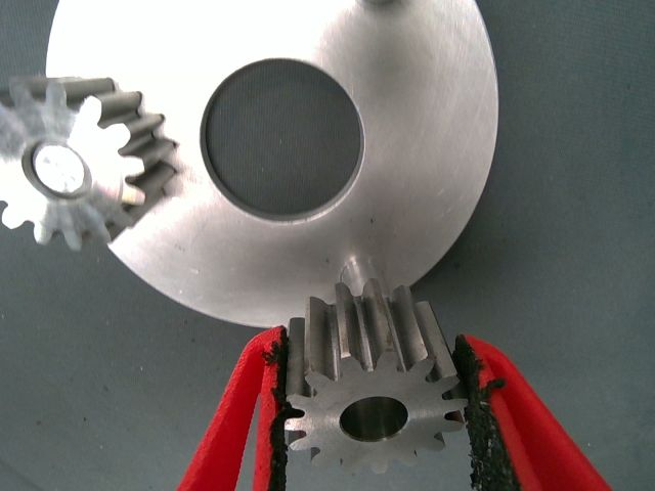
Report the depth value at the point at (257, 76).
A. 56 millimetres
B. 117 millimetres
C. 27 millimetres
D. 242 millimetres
B
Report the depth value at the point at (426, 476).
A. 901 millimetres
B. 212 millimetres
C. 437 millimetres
B
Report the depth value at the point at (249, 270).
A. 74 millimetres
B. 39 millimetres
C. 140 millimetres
C
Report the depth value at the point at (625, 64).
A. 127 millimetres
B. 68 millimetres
A
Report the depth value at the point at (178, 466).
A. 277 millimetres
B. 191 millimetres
B
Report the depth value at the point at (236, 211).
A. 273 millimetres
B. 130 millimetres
B
